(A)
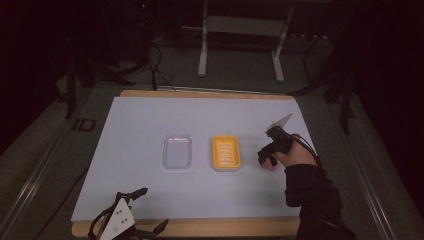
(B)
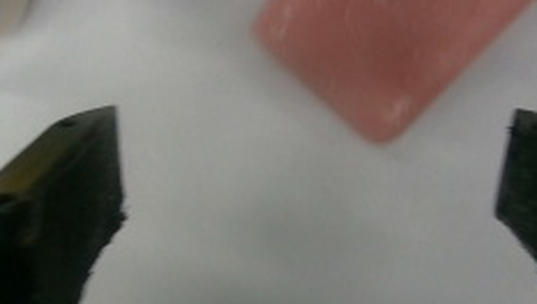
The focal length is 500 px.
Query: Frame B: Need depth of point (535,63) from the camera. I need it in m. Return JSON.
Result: {"value_m": 0.160}
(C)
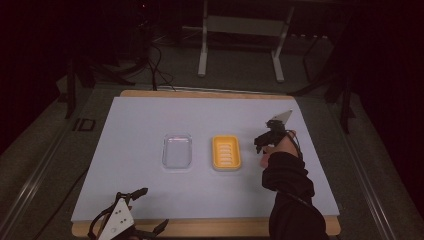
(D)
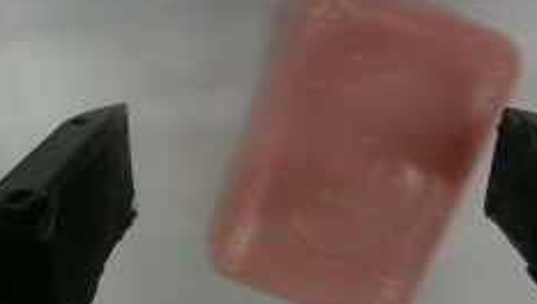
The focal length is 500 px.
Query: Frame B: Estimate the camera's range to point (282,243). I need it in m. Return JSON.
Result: {"value_m": 0.184}
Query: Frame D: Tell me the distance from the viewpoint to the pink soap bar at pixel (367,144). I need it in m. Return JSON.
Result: {"value_m": 0.113}
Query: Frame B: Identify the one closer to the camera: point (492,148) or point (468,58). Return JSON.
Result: {"value": "point (468,58)"}
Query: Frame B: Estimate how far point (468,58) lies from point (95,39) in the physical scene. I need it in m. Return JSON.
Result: {"value_m": 0.116}
